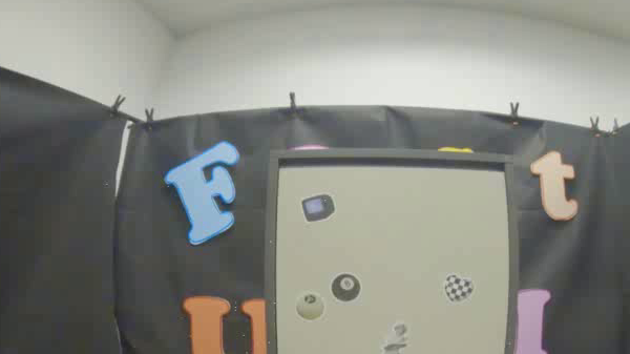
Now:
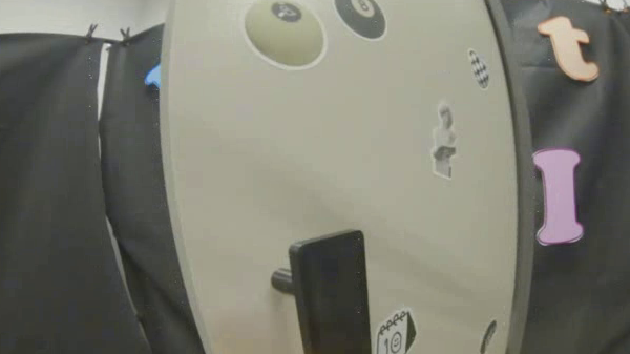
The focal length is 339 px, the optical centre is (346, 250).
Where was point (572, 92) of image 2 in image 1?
[552, 231]
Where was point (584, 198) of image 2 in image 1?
[551, 327]
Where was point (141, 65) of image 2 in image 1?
[162, 159]
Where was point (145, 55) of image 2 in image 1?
[168, 148]
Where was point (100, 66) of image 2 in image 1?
[121, 145]
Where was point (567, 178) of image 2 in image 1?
[537, 313]
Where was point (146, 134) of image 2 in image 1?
[161, 234]
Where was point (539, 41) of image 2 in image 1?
[530, 182]
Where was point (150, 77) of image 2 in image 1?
[170, 176]
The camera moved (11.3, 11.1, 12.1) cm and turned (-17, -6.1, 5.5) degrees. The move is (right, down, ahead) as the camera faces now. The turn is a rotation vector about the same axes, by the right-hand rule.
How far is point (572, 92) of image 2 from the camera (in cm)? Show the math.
Match in image 1: (552, 231)
Lens distortion: too large to triangulate
Estimated depth ~ 71.3 cm
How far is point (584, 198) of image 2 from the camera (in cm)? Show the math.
Match in image 1: (551, 327)
Lens distortion: too large to triangulate
Estimated depth ~ 78.8 cm
